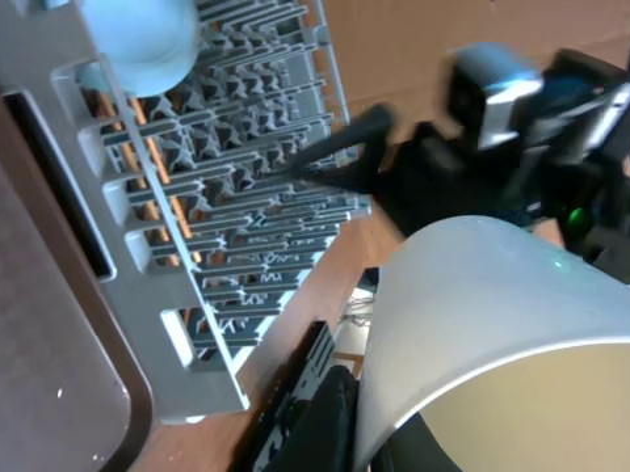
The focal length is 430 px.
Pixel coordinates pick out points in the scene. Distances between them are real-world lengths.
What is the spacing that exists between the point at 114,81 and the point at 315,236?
41.8 cm

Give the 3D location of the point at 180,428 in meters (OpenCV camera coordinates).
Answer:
(-0.134, 0.194, 0.441)

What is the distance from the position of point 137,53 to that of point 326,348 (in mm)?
547

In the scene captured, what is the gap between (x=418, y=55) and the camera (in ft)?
2.688

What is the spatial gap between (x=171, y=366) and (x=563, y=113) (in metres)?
0.354

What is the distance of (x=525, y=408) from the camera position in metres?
0.113

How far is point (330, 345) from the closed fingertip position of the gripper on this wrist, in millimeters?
677

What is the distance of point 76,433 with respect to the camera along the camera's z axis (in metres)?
0.343

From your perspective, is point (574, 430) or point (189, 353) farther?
point (189, 353)

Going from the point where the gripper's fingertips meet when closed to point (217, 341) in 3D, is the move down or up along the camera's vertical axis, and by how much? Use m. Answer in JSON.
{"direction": "down", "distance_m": 0.052}

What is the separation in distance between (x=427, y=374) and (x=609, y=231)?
0.259 m

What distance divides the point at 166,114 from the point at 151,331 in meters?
0.222

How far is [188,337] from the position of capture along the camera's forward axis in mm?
376

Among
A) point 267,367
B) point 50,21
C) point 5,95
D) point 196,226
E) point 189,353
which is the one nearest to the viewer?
point 50,21

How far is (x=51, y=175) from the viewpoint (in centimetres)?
32.7

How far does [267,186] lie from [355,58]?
422 millimetres

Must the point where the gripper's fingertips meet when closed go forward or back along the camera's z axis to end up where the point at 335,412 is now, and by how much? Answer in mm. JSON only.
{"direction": "back", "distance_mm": 24}

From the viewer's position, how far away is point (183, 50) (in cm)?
34.5

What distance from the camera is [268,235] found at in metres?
0.568

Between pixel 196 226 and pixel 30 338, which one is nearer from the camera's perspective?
pixel 30 338

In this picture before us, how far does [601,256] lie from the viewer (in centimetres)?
25.5

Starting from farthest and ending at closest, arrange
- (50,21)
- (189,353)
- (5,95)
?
(189,353)
(5,95)
(50,21)

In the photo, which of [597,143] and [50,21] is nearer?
[597,143]

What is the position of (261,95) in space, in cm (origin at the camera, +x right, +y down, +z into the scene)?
(-7.5, -20.2, 62.1)

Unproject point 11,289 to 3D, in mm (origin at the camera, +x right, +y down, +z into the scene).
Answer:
(-210, 37, 315)

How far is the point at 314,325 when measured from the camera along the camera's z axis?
0.738 meters

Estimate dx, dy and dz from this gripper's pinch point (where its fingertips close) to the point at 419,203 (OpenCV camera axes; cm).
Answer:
(5.7, -5.4, 16.4)
